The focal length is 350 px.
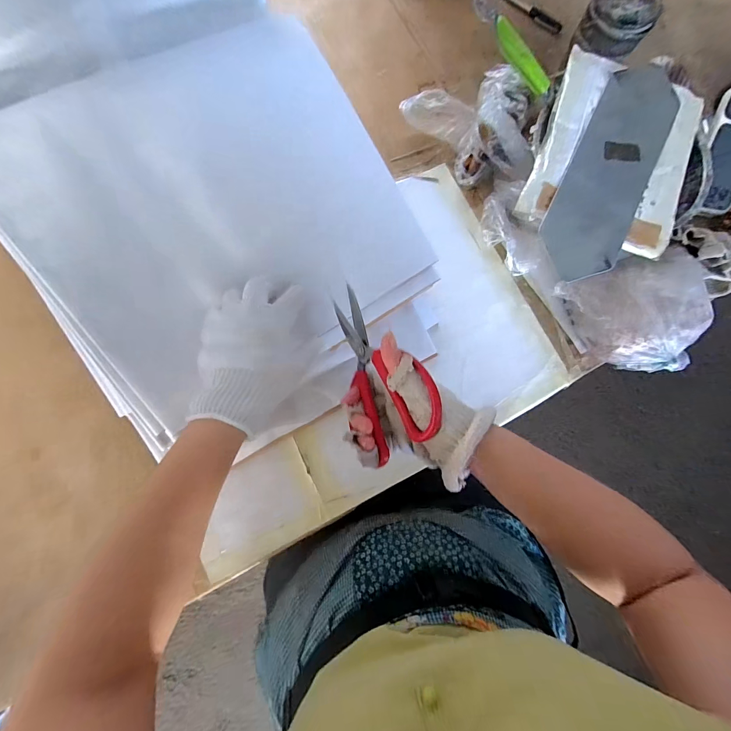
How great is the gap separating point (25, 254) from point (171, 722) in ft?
1.70

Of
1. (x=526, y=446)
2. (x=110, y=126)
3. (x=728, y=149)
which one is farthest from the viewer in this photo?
(x=728, y=149)

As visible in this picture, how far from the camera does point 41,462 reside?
413mm

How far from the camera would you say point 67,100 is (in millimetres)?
326

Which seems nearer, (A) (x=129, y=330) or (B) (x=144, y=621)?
(B) (x=144, y=621)

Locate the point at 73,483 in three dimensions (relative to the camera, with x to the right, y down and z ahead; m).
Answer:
(-0.351, 0.142, 0.414)

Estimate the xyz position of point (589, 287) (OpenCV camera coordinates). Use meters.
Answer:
(0.276, -0.096, 0.426)

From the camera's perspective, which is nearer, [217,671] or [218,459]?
[218,459]

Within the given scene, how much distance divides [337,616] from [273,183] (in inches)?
17.43

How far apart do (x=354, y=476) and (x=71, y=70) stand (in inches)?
20.35

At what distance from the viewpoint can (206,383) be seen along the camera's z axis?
317 mm

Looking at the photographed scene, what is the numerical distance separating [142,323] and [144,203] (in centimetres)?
11.8

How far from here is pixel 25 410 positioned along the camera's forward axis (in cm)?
42.6

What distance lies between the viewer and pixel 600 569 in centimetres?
26.8

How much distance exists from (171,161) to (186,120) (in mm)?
46

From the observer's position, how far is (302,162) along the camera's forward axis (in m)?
0.36

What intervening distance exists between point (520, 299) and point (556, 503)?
11.33 inches

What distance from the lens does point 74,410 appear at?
432 millimetres

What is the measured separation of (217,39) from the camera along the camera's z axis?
0.37m

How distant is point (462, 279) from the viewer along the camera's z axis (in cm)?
47.3

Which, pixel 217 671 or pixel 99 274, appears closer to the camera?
pixel 99 274

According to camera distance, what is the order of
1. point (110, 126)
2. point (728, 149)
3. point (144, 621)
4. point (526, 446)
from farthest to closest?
point (728, 149), point (110, 126), point (526, 446), point (144, 621)

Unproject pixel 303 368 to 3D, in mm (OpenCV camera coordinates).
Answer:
(-62, 3, 345)
